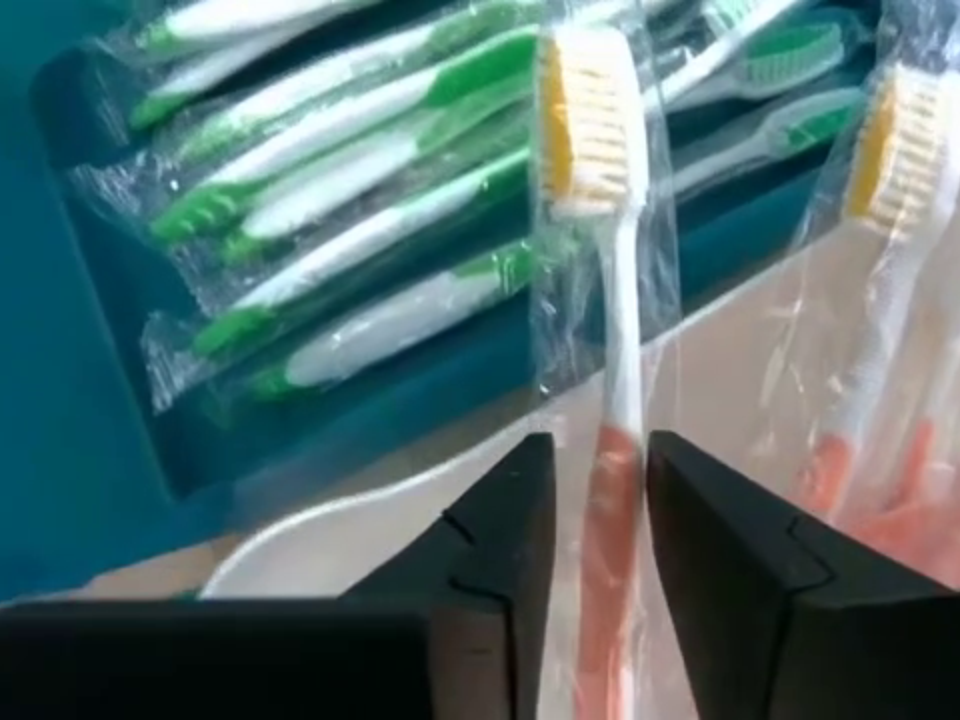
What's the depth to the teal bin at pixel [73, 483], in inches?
5.6 in
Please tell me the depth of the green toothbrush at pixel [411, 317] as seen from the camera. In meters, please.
0.169 m
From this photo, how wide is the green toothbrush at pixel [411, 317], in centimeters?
1.4 cm
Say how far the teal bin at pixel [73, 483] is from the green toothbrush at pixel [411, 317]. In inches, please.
3.3 in
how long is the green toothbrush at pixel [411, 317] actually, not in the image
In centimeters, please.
7.8 cm
